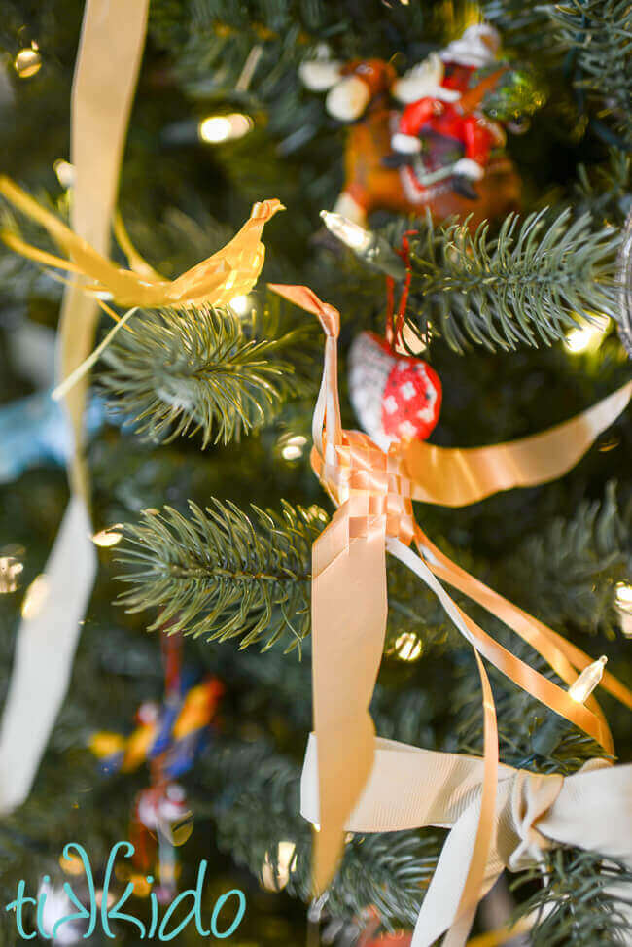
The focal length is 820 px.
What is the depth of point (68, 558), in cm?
30.9
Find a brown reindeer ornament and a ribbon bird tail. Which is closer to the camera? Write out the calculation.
Brown reindeer ornament: at (431, 142), depth ≈ 31.0 cm
Ribbon bird tail: at (350, 676), depth ≈ 24.4 cm
Comparison: 24.4 < 31.0
Closer: ribbon bird tail
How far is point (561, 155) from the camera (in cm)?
34.8
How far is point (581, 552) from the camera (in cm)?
32.7
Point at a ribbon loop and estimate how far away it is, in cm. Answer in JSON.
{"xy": [529, 814], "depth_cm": 26.1}
